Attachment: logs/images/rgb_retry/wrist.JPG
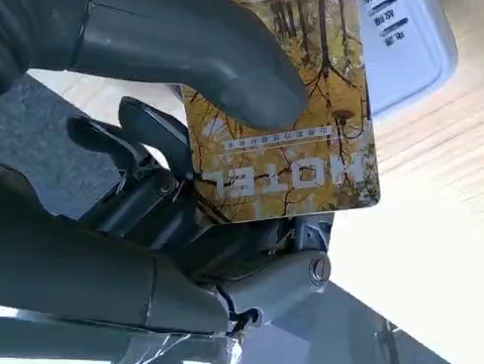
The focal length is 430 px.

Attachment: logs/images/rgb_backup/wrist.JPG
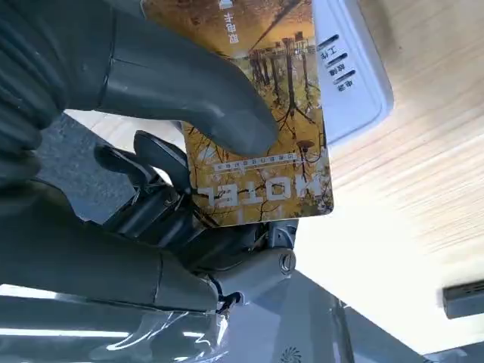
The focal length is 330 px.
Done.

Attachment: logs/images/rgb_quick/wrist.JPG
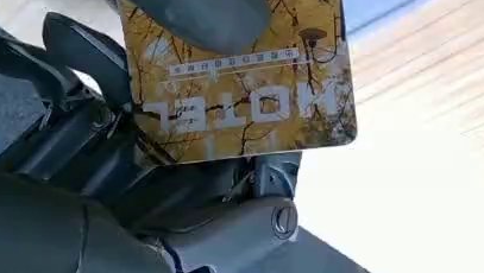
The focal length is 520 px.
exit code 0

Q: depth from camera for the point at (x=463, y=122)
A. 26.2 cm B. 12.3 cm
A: A
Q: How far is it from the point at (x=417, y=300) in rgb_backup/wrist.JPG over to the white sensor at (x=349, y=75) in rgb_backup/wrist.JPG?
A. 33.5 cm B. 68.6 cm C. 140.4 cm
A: A
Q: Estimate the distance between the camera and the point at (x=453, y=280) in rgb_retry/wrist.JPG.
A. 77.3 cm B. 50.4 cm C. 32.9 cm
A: C
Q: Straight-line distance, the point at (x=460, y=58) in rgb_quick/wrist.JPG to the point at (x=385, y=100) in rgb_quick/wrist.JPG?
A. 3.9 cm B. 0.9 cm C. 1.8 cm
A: A
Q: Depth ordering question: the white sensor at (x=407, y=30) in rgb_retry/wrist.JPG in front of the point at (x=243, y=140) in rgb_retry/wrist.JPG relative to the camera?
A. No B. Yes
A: A
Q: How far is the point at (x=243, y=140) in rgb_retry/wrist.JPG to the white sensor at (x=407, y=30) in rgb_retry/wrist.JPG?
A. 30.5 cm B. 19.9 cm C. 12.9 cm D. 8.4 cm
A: D
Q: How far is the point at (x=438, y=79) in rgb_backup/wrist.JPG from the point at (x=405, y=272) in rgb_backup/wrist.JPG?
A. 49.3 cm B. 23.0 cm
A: B
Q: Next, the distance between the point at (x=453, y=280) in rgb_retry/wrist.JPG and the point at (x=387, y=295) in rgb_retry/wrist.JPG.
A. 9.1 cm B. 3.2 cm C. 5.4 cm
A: C
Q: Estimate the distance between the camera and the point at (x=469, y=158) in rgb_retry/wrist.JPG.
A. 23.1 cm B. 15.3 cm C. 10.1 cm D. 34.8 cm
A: A
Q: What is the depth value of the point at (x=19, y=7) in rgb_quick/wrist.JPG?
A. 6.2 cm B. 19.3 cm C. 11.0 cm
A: B
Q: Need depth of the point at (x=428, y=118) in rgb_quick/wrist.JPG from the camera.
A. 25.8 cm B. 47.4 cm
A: A
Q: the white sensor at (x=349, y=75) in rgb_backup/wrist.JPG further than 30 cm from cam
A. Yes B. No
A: B
